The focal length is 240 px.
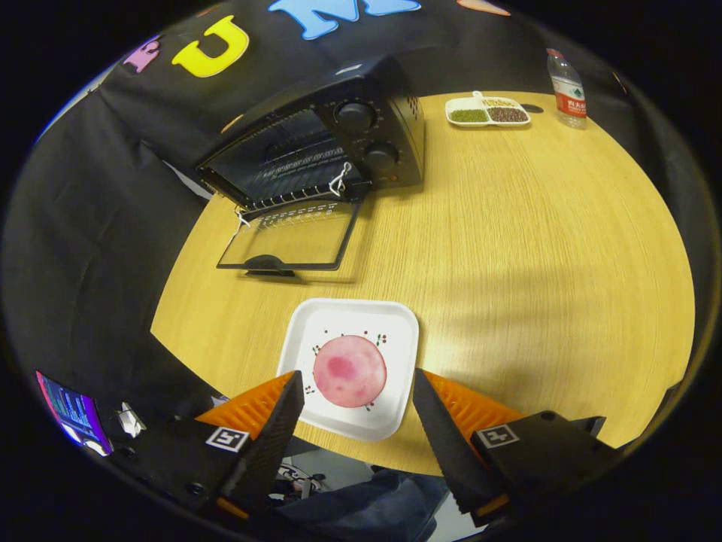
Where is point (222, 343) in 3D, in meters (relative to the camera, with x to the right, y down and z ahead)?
(-0.230, 0.137, 0.337)

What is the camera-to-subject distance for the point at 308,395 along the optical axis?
230 mm

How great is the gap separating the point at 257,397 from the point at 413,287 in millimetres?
186

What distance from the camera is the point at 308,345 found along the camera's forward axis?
25.9cm

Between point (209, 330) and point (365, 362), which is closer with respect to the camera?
point (365, 362)

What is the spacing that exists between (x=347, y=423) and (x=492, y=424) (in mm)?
178

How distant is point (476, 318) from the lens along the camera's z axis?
20.0cm

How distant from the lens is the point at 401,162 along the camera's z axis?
0.819 feet

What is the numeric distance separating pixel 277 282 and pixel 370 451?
0.278 metres

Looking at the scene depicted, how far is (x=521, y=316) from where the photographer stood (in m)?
0.181

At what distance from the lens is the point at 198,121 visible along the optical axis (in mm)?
543

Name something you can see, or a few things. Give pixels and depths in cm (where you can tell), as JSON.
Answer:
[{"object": "round wooden table", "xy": [513, 248], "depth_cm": 21.0}, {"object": "white square plate", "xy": [400, 332], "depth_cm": 22.4}, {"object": "black toaster oven", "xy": [332, 135]}, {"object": "lit screen", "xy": [74, 410]}, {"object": "water bottle", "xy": [566, 88]}]

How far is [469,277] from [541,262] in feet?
0.260

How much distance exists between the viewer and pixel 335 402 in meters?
0.208

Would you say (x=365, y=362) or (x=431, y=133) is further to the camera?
(x=431, y=133)

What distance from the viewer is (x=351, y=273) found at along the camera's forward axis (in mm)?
284

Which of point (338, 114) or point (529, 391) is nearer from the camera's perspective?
point (529, 391)

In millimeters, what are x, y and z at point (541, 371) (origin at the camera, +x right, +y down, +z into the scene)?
(159, 100, 149)
